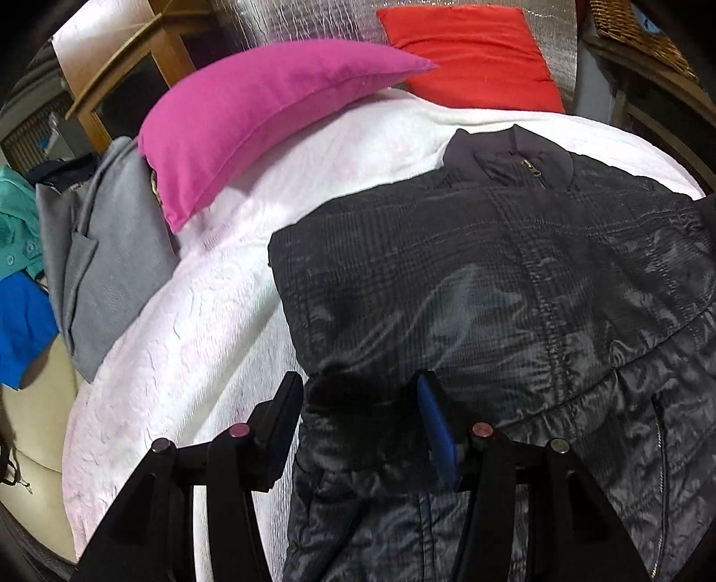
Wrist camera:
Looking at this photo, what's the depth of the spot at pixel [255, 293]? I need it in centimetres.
About 23.6 cm

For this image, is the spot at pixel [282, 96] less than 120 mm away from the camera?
No

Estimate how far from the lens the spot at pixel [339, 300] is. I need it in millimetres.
About 159 mm

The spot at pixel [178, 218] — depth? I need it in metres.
About 0.228 m

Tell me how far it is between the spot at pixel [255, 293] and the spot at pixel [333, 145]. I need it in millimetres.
About 224 mm

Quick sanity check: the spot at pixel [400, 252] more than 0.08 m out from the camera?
Yes

